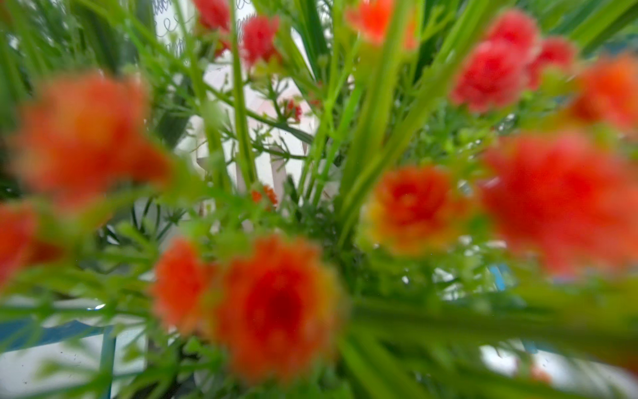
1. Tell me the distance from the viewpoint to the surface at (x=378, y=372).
about 5.5 cm
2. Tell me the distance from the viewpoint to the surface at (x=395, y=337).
about 6.2 cm
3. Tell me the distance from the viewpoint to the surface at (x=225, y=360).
about 6.7 cm
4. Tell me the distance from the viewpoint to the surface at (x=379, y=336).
about 6.2 cm
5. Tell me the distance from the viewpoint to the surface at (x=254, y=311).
about 4.2 cm
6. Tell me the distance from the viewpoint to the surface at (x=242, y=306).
about 4.2 cm
